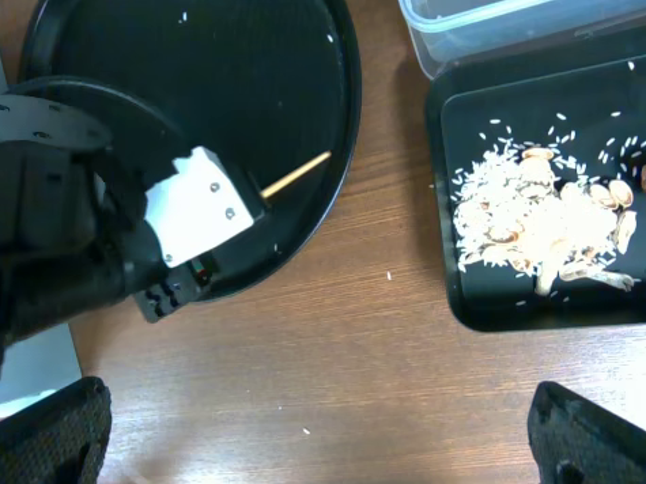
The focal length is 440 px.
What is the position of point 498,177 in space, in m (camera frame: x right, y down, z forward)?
(0.133, -0.049, 0.335)

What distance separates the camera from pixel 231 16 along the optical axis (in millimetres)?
390

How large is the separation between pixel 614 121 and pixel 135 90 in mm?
411

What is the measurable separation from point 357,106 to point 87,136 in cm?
20.4

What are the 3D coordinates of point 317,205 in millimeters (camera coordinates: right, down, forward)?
(-5, -30, 373)

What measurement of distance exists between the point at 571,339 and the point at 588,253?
0.217 ft

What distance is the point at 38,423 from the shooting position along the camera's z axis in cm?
7.2

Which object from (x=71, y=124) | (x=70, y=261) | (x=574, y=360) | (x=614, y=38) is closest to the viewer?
(x=71, y=124)

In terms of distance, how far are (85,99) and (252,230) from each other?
0.229 m

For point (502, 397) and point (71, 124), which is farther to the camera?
point (502, 397)

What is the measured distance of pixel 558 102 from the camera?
0.322 meters

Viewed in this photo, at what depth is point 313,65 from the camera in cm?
37.1

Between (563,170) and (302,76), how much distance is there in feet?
0.717

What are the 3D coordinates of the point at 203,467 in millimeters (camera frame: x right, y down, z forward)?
(-120, 225, 438)

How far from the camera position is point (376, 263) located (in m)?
0.371

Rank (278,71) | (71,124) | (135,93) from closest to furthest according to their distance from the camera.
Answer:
(71,124) → (278,71) → (135,93)

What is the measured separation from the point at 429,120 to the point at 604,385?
0.238 meters

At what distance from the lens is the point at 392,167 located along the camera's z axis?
36.2 cm

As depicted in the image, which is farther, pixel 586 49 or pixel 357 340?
pixel 357 340

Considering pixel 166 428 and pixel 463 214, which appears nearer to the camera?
pixel 463 214

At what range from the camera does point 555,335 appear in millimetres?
336

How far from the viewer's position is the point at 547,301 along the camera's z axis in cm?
33.2

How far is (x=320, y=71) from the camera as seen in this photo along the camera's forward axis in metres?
0.369
